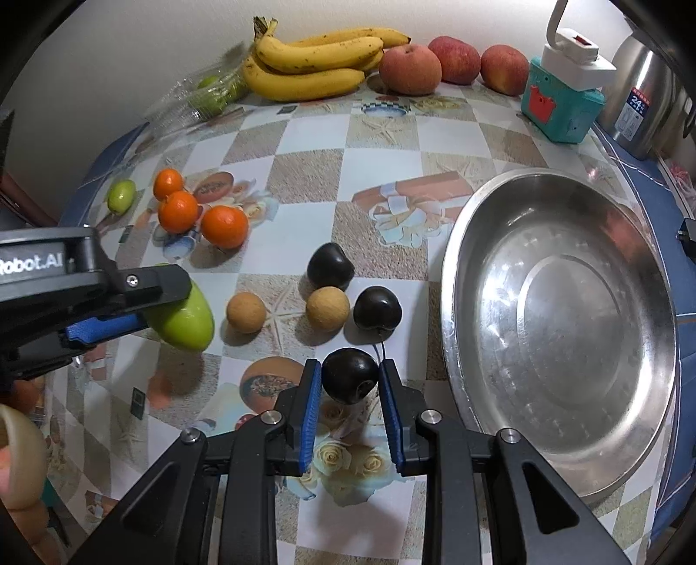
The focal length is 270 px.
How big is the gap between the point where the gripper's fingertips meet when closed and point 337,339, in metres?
0.032

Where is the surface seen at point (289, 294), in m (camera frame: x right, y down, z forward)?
(-0.037, -0.003, 0.173)

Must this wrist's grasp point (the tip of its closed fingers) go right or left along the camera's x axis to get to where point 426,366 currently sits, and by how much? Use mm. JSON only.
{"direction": "right", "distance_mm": 45}

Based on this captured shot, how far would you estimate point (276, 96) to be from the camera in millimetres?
249

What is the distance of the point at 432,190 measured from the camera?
0.602 feet

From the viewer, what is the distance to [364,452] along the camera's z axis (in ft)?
0.439

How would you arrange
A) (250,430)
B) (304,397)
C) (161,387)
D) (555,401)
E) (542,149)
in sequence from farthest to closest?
1. (542,149)
2. (161,387)
3. (555,401)
4. (304,397)
5. (250,430)

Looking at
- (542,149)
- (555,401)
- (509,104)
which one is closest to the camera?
(555,401)

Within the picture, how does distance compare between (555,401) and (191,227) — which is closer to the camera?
(555,401)

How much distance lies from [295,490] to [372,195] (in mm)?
208

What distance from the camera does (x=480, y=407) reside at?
11.8cm

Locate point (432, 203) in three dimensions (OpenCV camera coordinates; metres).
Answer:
(0.063, -0.070, 0.180)

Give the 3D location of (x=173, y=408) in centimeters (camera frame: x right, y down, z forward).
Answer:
(-12.8, 8.1, 15.5)

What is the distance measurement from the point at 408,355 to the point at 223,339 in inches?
4.80

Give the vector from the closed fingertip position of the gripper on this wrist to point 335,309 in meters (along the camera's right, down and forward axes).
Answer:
(-0.007, -0.031, 0.015)

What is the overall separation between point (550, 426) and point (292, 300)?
0.191 m

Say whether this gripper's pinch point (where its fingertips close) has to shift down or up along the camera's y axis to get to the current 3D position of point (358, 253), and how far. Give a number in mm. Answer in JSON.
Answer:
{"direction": "up", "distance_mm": 67}

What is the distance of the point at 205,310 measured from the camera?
0.124 m

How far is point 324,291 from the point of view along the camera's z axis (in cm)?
14.7

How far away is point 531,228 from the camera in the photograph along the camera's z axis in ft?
0.526

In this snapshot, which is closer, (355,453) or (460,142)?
(355,453)

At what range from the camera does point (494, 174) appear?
182mm

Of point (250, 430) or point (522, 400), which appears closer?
point (250, 430)

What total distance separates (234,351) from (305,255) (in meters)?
0.082

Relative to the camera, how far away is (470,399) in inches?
4.25

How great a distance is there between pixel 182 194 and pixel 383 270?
0.184m

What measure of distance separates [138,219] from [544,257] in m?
0.405
